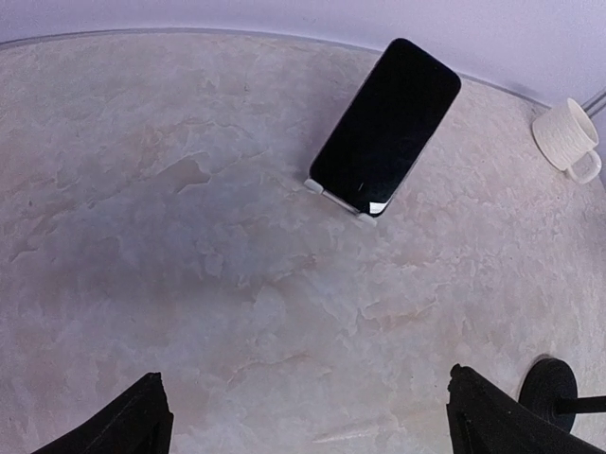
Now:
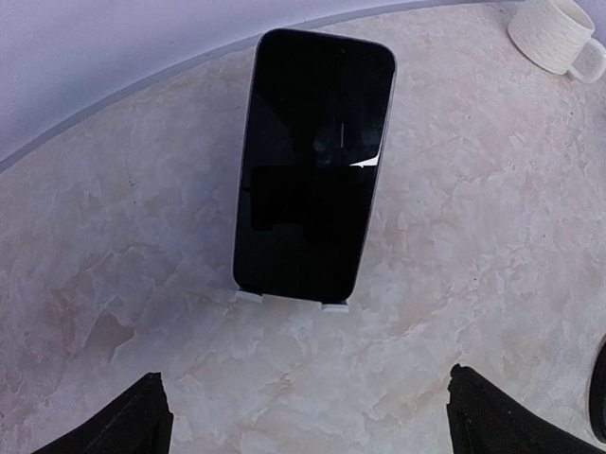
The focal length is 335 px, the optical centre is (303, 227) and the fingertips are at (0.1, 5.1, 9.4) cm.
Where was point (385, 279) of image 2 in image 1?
[399, 225]
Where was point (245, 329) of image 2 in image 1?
[296, 211]
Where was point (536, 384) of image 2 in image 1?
[482, 358]
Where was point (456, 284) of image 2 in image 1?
[444, 253]
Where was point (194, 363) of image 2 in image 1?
[248, 219]
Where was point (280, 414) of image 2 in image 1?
[298, 282]
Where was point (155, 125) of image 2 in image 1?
[275, 64]
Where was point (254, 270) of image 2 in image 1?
[327, 169]
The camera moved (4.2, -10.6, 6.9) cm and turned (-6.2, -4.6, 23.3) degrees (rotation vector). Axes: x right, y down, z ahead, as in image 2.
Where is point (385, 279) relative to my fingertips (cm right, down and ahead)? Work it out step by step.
In image 1: (399, 225)
Lens distortion: small
With the camera's turn undone = (399, 225) rotated by (6.2, 4.6, -23.3) degrees = (413, 144)
Shift in y = 144 − 279 = -135 px
Pixels from centre = 144 − 227 = -83 px
Depth = (focal length × move down − pixels from centre × move ahead) ÷ shift = (335 × (-10.6) − (-83) × 6.9) ÷ (-135) = (-3551 − (-572.7)) ÷ (-135) = -2978.3 ÷ (-135) = 22.1 cm
Right of the camera ≈ 5.6 cm
Down from the camera ≈ 3.5 cm
Offset = (right, down, depth) − fingertips = (5.6, 3.5, 22.1) − (0.1, 5.1, 9.4) = (5.5, -1.6, 12.7) cm
Between the fingers? no
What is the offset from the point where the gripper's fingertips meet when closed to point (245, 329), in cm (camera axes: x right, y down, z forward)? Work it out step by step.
In image 1: (296, 211)
Lens distortion: small
With the camera's turn undone = (296, 211) rotated by (6.2, 4.6, -23.3) degrees = (309, 174)
Shift in y = 174 − 329 = -155 px
Pixels from centre = 174 − 227 = -53 px
Depth = (focal length × move down − pixels from centre × move ahead) ÷ shift = (335 × (-10.6) − (-53) × 6.9) ÷ (-155) = (-3551 − (-365.7)) ÷ (-155) = -3185.3 ÷ (-155) = 20.6 cm
Right of the camera ≈ -3.7 cm
Down from the camera ≈ 6.5 cm
Offset = (right, down, depth) − fingertips = (-3.7, 6.5, 20.6) − (0.1, 5.1, 9.4) = (-3.8, 1.4, 11.2) cm
Between the fingers? no
